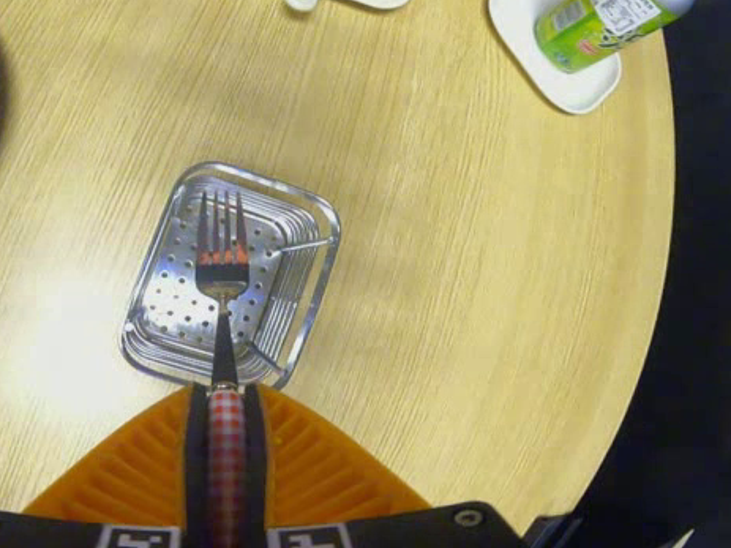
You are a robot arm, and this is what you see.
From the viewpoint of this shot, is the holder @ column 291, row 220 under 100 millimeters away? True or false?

false

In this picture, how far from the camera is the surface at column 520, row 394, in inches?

14.9 inches, roughly.

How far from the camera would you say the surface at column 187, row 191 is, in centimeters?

I'd estimate 28.8 centimeters.

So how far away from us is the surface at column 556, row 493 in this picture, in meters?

Somewhere near 0.406 meters.

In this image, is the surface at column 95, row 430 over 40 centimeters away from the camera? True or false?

false

